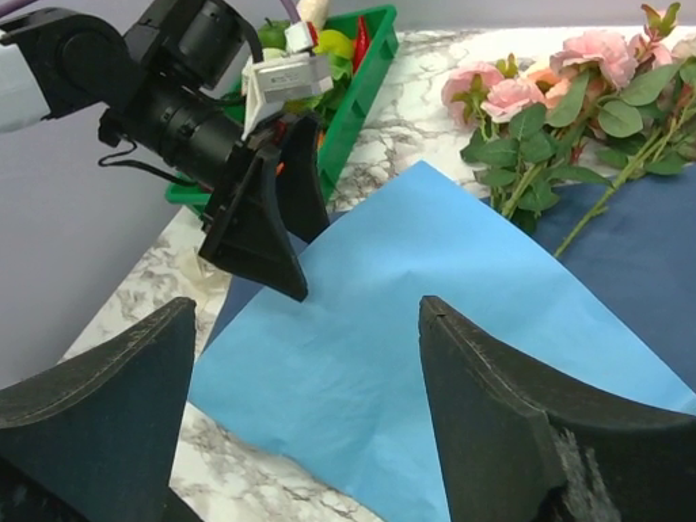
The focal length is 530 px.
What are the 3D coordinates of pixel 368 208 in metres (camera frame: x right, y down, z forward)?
(0.016, -0.044, 0.439)

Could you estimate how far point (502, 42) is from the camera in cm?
71.5

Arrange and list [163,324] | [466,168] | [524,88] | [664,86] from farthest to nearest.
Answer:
[466,168] → [524,88] → [664,86] → [163,324]

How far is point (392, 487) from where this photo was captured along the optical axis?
420 mm

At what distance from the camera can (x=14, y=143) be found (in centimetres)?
63.4

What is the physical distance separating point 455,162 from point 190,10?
1.167 ft

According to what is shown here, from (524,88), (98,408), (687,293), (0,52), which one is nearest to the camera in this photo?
(98,408)

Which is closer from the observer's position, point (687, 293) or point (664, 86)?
point (687, 293)

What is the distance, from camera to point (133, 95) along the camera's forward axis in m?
0.351

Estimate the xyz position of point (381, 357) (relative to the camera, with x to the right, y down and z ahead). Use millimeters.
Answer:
(27, 77, 434)

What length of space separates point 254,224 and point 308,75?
108 millimetres

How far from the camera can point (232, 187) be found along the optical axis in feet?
1.184

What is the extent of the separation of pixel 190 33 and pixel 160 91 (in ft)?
0.160

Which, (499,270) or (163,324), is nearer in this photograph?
(163,324)

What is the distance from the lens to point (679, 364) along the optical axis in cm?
41.2

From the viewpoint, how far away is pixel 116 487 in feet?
0.305

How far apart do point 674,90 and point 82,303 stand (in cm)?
77.4

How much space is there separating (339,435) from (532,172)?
0.298 metres

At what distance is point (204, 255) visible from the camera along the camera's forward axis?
0.386 m

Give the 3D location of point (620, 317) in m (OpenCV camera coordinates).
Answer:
(0.225, 0.047, 0.449)

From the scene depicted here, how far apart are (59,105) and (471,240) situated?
0.990 ft

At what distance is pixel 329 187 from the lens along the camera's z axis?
2.195ft

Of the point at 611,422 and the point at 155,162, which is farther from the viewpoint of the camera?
the point at 155,162
